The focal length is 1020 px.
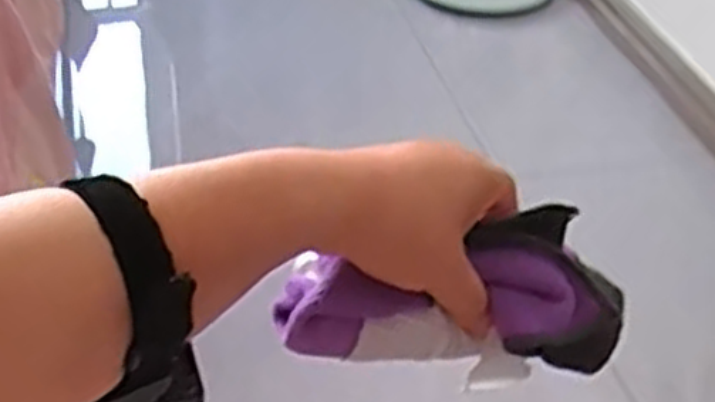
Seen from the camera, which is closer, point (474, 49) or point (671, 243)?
point (671, 243)

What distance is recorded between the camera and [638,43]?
1.744m

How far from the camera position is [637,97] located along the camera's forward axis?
1627 mm

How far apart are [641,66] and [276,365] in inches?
37.17

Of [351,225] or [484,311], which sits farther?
[484,311]

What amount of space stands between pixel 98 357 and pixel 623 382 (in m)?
0.876

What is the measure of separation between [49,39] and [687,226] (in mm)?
847

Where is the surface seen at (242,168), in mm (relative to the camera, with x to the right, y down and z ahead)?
(-44, -12, 384)

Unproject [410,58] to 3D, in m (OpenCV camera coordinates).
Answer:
(0.091, -0.249, 1.783)

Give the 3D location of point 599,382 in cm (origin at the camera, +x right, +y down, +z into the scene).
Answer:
(25.5, 19.2, 111.9)

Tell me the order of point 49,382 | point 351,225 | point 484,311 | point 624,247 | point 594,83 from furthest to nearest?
point 594,83 > point 624,247 > point 484,311 > point 351,225 > point 49,382

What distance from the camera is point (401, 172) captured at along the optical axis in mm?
430

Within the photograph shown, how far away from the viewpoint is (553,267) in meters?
0.482

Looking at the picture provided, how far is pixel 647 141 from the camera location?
5.069 ft

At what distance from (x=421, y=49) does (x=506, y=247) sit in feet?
4.379

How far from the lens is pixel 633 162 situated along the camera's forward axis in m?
1.510

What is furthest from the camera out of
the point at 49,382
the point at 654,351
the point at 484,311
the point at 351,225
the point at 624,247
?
the point at 624,247

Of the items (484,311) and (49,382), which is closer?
(49,382)

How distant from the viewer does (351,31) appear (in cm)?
189.4

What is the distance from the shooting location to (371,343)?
18.84 inches

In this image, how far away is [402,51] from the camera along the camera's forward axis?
1.797m

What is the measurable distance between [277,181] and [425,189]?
2.98 inches

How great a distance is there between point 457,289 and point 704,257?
0.934 meters
